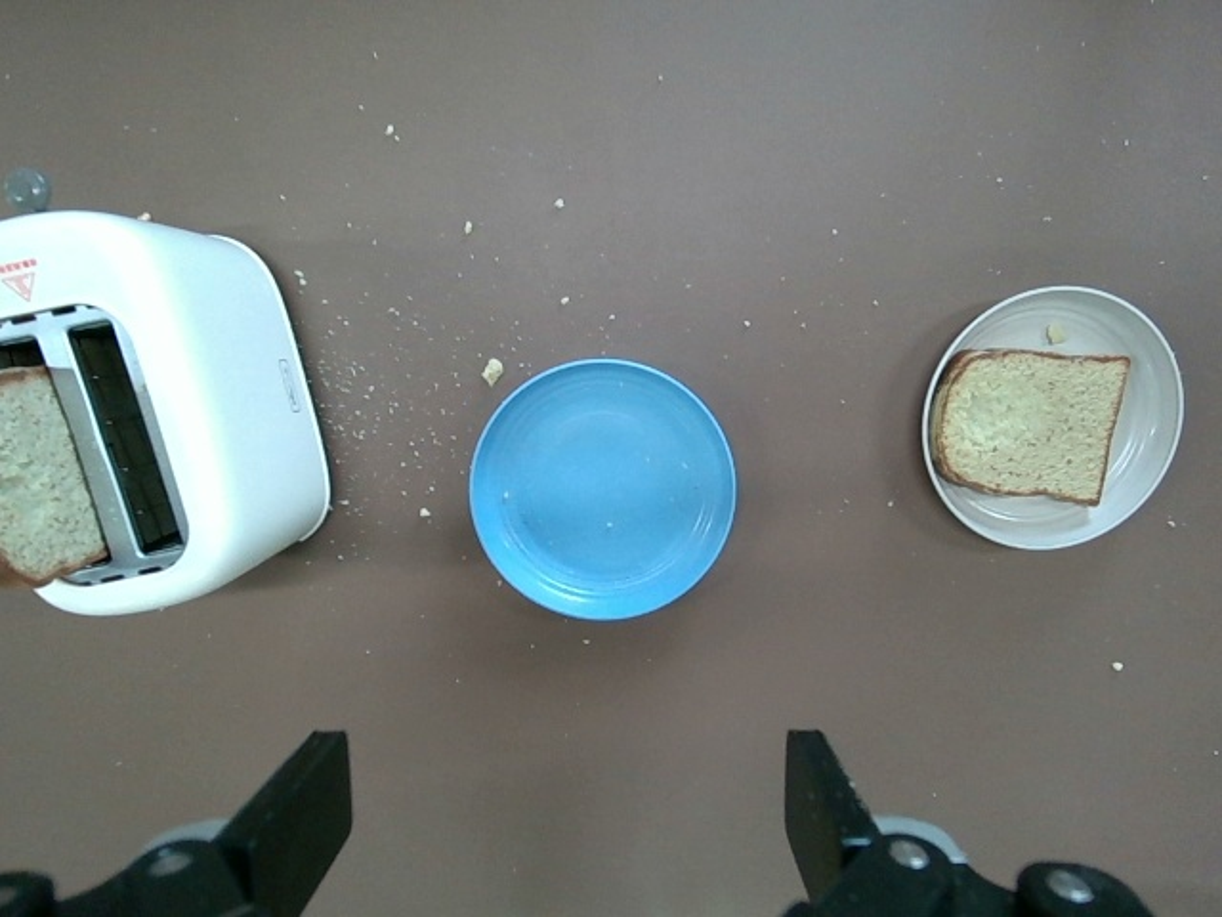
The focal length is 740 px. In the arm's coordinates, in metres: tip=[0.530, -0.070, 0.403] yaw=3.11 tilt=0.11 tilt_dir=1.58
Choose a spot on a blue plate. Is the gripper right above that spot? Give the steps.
Blue plate: pixel (604, 463)
Where the gripper would land: (600, 443)
Offset right in the image: about 0.001 m
Offset up in the image: about -0.015 m
Image right, in the arm's axes = (cos(yaw), sin(yaw)) = (cos(3.11), sin(3.11)) = (-1.000, 0.032)
Image up, in the arm's axes = (-sin(yaw), cos(yaw)) = (-0.032, -1.000)
Move = offset right * image right + offset up * image up = 0.001 * (-1.000, 0.032) + (-0.015) * (-0.032, -1.000) = (-0.001, 0.015) m
Goal = tip + move = (0.530, -0.070) + (-0.001, 0.015) = (0.529, -0.055) m
Length of the move = sqrt((-0.001)^2 + 0.015^2) = 0.015 m
Lined up (within 0.02 m)? 0.015 < 0.02, so yes
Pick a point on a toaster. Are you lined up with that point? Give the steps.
Toaster: pixel (159, 329)
Where the gripper would land: (600, 443)
Offset right in the image: about -0.231 m
Offset up in the image: about 0.094 m
Image right, in the arm's axes = (cos(yaw), sin(yaw)) = (cos(3.11), sin(3.11)) = (-1.000, 0.032)
Image up, in the arm's axes = (-sin(yaw), cos(yaw)) = (-0.032, -1.000)
Move = offset right * image right + offset up * image up = -0.231 * (-1.000, 0.032) + 0.094 * (-0.032, -1.000) = (0.228, -0.101) m
Goal = tip + move = (0.530, -0.070) + (0.228, -0.101) = (0.758, -0.171) m
Length of the move = sqrt(0.228^2 + (-0.101)^2) = 0.249 m
Lined up (within 0.02 m)? 0.249 >= 0.02, so no
